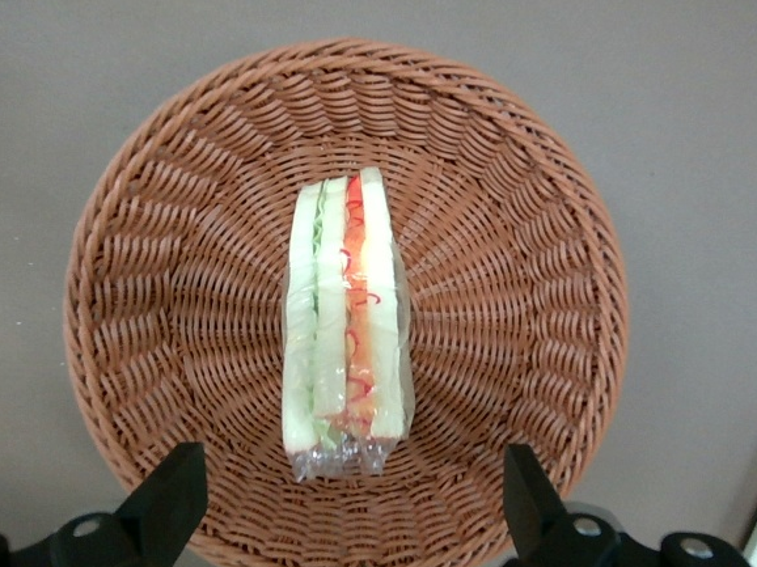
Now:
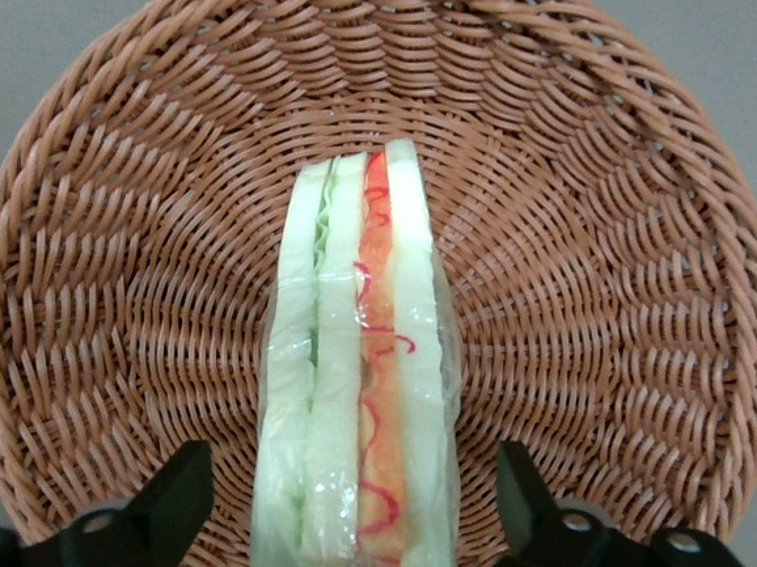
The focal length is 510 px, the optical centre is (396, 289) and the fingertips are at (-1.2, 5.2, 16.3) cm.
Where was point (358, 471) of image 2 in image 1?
[346, 370]
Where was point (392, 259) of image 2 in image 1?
[365, 246]
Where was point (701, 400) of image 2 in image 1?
[583, 343]
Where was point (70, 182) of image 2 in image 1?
[138, 200]
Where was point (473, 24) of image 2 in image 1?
[417, 91]
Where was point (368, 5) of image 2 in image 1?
[347, 79]
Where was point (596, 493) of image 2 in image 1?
[520, 420]
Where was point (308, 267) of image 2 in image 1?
[309, 254]
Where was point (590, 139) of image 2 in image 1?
[501, 165]
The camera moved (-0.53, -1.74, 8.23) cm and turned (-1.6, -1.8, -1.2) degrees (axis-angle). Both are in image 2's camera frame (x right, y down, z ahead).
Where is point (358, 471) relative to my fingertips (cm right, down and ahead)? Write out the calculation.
In image 1: (346, 370)
Lens distortion: small
Corrected for the turn = (346, 370) rotated by (1.6, 1.8, 1.2) degrees = (361, 354)
Disparity in y = 354 − 471 = -117 px
Pixels from centre = 354 − 289 = 65 px
Depth = (focal length × move down − pixels from centre × move ahead) ÷ disparity = (510 × (-1.74) − 65 × 8.23) ÷ (-117) = (-887.4 − 534.95) ÷ (-117) = -1422.35 ÷ (-117) = 12.2 cm
Right of the camera = (x − centre x) × depth ÷ focal length = (358 − 396) × 12.2 ÷ 510 = -0.9 cm
Down from the camera = (y − centre y) × depth ÷ focal length = (471 − 289) × 12.2 ÷ 510 = 4.4 cm
From the fingertips = (right, down, depth) − fingertips = (-0.9, 4.4, 12.2) − (-1.2, 5.2, 16.3) = (0.3, -0.8, -4.1) cm
Is that point where the fingertips would close? maybe
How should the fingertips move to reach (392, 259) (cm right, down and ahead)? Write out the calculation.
In image 1: (365, 246)
Lens distortion: small
Corrected for the turn = (365, 246) rotated by (1.6, 1.8, 1.2) degrees = (382, 231)
Disparity in y = 231 − 259 = -28 px
Pixels from centre = 231 − 289 = -58 px
Depth = (focal length × move down − pixels from centre × move ahead) ÷ disparity = (510 × (-1.74) − (-58) × 8.23) ÷ (-28) = (-887.4 − (-477.34)) ÷ (-28) = -410.06 ÷ (-28) = 14.6 cm
Right of the camera = (x − centre x) × depth ÷ focal length = (392 − 396) × 14.6 ÷ 510 = -0.1 cm
Down from the camera = (y − centre y) × depth ÷ focal length = (259 − 289) × 14.6 ÷ 510 = -0.9 cm
From the fingertips = (right, down, depth) − fingertips = (-0.1, -0.9, 14.6) − (-1.2, 5.2, 16.3) = (1.1, -6.1, -1.7) cm
Is that point where the fingertips would close? no
